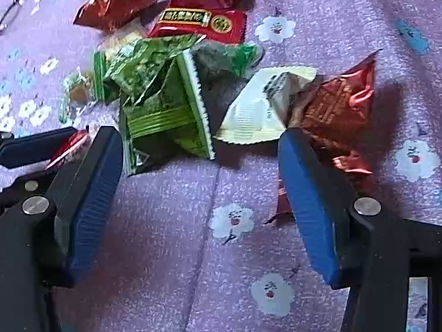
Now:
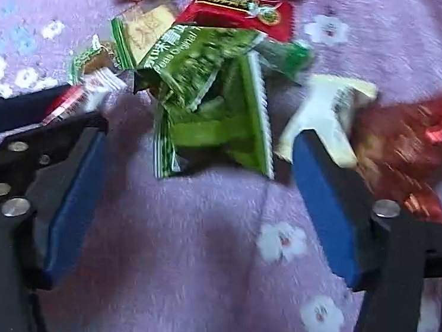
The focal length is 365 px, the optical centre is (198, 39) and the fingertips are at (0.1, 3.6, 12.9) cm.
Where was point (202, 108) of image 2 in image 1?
[145, 102]
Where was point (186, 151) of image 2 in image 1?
[144, 145]
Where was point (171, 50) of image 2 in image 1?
[125, 60]
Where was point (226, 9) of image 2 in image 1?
[183, 24]
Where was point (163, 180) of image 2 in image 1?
[132, 177]
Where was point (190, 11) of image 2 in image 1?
[153, 31]
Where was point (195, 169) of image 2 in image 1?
[159, 164]
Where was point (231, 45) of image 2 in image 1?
[176, 50]
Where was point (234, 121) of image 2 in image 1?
[176, 111]
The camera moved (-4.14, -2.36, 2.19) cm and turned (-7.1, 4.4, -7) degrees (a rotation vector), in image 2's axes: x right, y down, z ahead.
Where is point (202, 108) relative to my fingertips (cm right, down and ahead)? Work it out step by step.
Match in image 1: (145, 102)
Lens distortion: small
Without the rotation = (145, 102) rotated by (7.1, -4.4, 7) degrees = (112, 48)
Disparity in x = 112 - 202 = -90 px
Pixels from centre = 112 - 198 = -86 px
Depth = (focal length * move right - pixels from centre * move ahead) / disparity = (365 * (-4.14) - (-86) * 2.19) / (-90) = (-1511.1 - (-188.34)) / (-90) = -1322.76 / (-90) = 14.7 cm
Right of the camera = (x - centre x) * depth / focal length = (202 - 198) * 14.7 / 365 = 0.2 cm
Down from the camera = (y - centre y) * depth / focal length = (108 - 39) * 14.7 / 365 = 2.8 cm
Offset = (right, down, depth) - fingertips = (0.2, 2.8, 14.7) - (0.1, 3.6, 12.9) = (0.1, -0.8, 1.8) cm
Between the fingers? no
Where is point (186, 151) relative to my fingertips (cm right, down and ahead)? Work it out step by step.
Match in image 1: (144, 145)
Lens distortion: small
Without the rotation = (144, 145) rotated by (7.1, -4.4, 7) degrees = (107, 90)
Disparity in x = 107 - 186 = -79 px
Pixels from centre = 107 - 198 = -91 px
Depth = (focal length * move right - pixels from centre * move ahead) / disparity = (365 * (-4.14) - (-91) * 2.19) / (-79) = (-1511.1 - (-199.29)) / (-79) = -1311.81 / (-79) = 16.6 cm
Right of the camera = (x - centre x) * depth / focal length = (186 - 198) * 16.6 / 365 = -0.5 cm
Down from the camera = (y - centre y) * depth / focal length = (151 - 39) * 16.6 / 365 = 5.1 cm
Offset = (right, down, depth) - fingertips = (-0.5, 5.1, 16.6) - (0.1, 3.6, 12.9) = (-0.6, 1.5, 3.7) cm
Between the fingers? no
